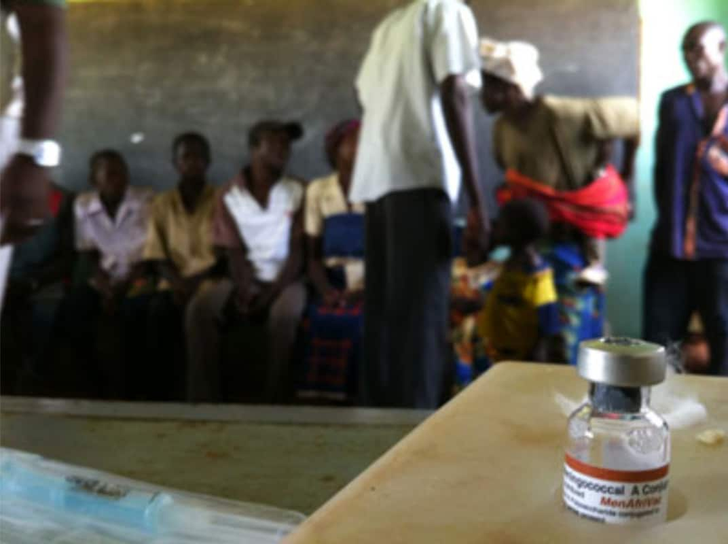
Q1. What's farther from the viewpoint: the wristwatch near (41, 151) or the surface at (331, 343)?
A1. The surface at (331, 343)

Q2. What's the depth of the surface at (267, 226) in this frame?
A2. Roughly 224 cm

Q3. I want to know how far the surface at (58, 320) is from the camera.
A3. Roughly 230 cm

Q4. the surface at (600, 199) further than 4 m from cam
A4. No

